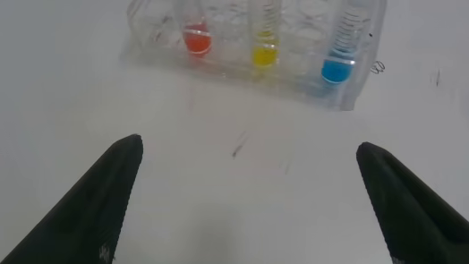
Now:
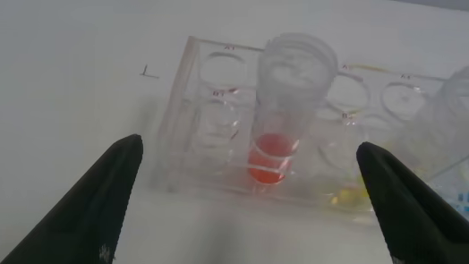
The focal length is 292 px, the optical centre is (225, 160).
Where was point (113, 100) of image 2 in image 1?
[120, 21]
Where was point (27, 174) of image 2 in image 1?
[67, 59]
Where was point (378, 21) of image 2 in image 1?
out of view
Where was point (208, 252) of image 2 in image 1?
[158, 102]
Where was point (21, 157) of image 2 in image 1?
[64, 50]
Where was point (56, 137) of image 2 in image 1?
[85, 40]
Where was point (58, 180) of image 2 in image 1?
[83, 63]
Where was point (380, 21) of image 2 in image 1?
out of view
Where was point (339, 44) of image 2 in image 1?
out of view
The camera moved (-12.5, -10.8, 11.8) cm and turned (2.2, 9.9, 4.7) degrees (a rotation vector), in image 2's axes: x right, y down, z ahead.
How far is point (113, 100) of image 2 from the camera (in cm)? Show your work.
Match in image 1: (120, 21)
Lens distortion: small
Corrected for the turn = (120, 21) rotated by (-2.2, -9.9, -4.7) degrees = (49, 35)
Disparity in y = 35 - 100 = -65 px
Pixels from centre = 35 - 160 = -125 px
Depth = (focal length × move down - pixels from centre × move ahead) / disparity = (292 × (-10.8) - (-125) × 11.8) / (-65) = (-3153.6 - (-1475)) / (-65) = -1678.6 / (-65) = 25.8 cm
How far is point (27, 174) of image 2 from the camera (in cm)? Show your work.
Match in image 1: (67, 59)
Lens distortion: small
Corrected for the turn = (67, 59) rotated by (-2.2, -9.9, -4.7) degrees = (-12, 77)
Disparity in y = 77 - 174 = -97 px
Pixels from centre = 77 - 160 = -83 px
Depth = (focal length × move down - pixels from centre × move ahead) / disparity = (292 × (-10.8) - (-83) × 11.8) / (-97) = (-3153.6 - (-979.4)) / (-97) = -2174.2 / (-97) = 22.4 cm
